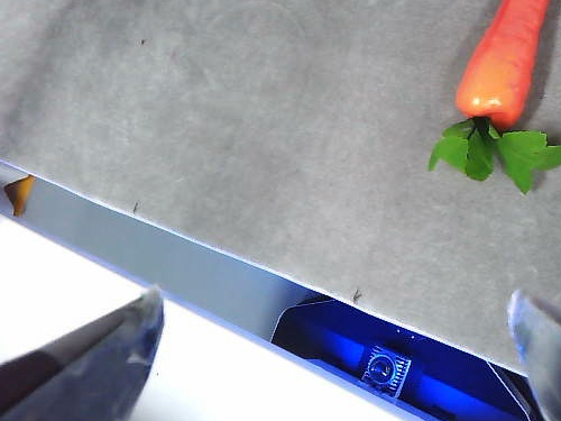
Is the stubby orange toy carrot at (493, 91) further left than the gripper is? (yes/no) No.
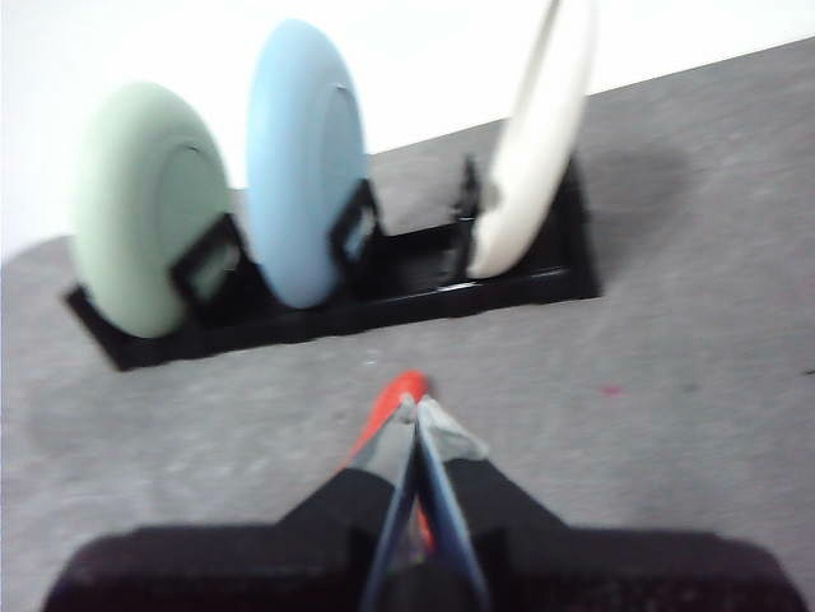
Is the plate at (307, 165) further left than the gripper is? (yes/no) Yes.
